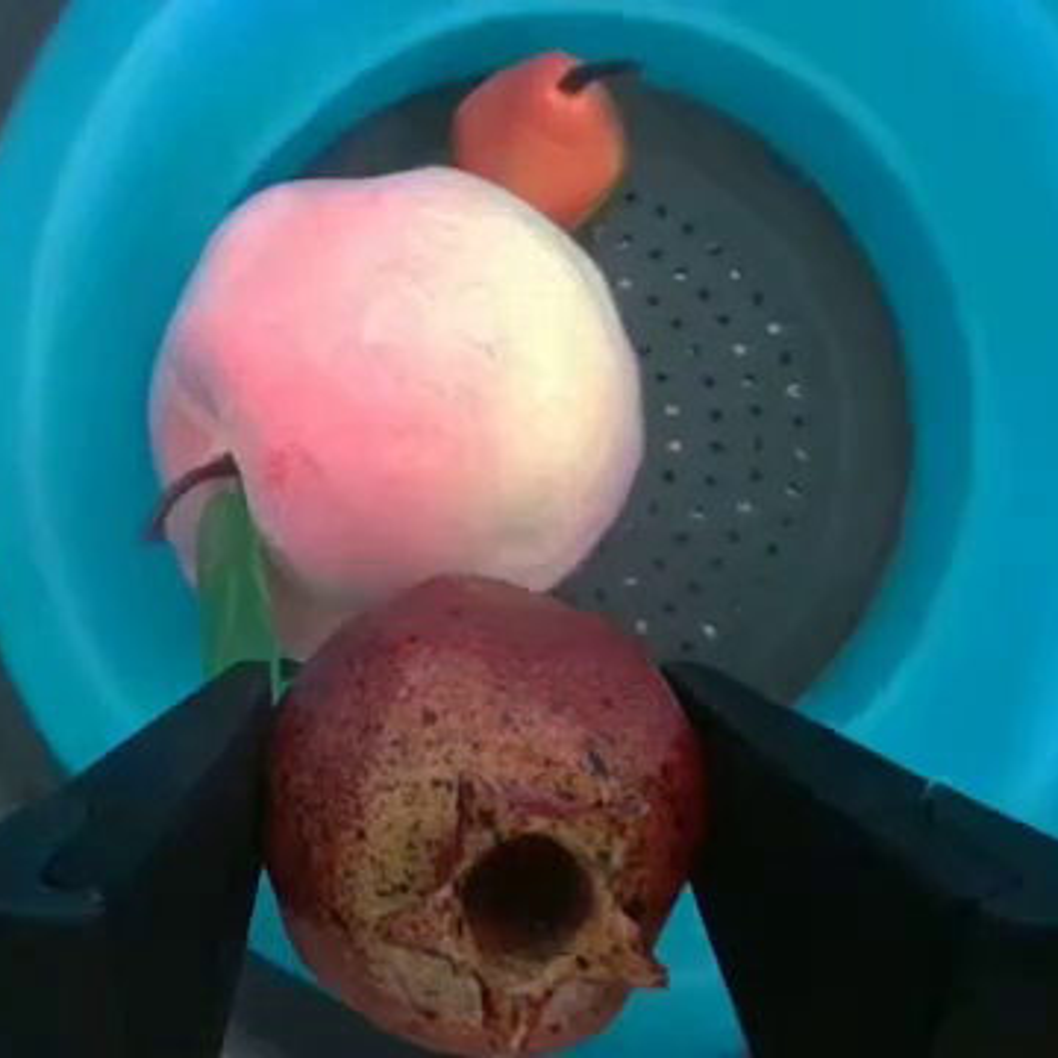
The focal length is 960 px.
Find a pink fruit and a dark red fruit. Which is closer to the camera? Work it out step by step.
Pink fruit: at (407, 383), depth ~ 12.1 cm
Dark red fruit: at (477, 809), depth ~ 8.0 cm
Comparison: 8.0 < 12.1
Closer: dark red fruit
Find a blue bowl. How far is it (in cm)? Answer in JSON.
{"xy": [1035, 383], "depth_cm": 15.0}
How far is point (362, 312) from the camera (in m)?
0.122
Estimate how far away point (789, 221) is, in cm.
18.0
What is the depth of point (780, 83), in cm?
16.1
